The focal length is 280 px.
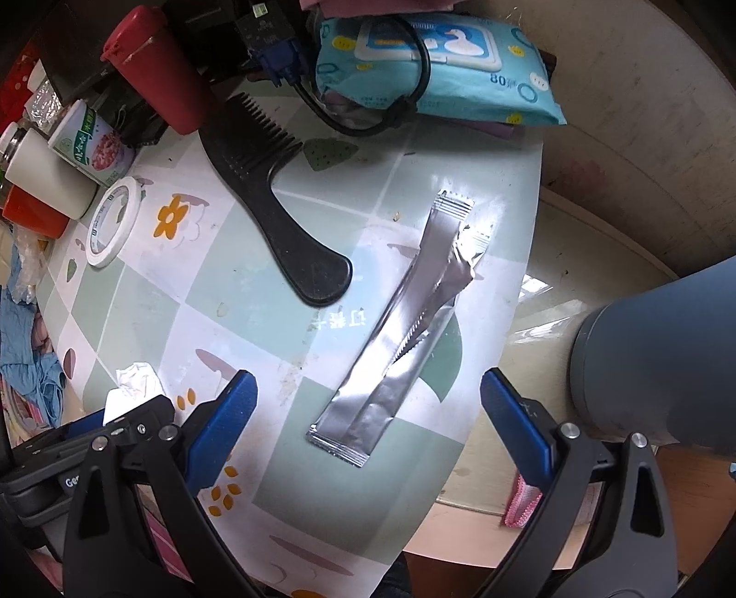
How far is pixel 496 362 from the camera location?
0.133m

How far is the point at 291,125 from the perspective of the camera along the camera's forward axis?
0.193 meters

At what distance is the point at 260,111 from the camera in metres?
0.196

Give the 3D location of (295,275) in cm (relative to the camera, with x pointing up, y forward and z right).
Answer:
(1.1, 15.6, -4.1)

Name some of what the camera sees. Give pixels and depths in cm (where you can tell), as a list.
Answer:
- white bottle [46, 180]
- black cable [355, 131]
- grey cylindrical bin [658, 354]
- foil sachets [405, 322]: 13.3 cm
- can [87, 142]

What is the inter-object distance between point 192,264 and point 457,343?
0.594 feet

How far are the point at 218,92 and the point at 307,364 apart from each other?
310 millimetres

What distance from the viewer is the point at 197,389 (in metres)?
0.152

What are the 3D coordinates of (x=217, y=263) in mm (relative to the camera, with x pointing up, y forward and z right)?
(21, 171, -101)

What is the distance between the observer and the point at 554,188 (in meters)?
0.321

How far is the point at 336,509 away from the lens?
127 millimetres

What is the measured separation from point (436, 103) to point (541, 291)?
231mm

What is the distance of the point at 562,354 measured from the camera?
257 mm

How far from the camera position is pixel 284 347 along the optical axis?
5.99 inches

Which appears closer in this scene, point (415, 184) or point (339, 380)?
point (339, 380)

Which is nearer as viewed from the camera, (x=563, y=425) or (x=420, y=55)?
(x=563, y=425)

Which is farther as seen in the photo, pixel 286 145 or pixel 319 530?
pixel 286 145

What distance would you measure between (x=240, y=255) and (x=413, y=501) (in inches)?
7.08
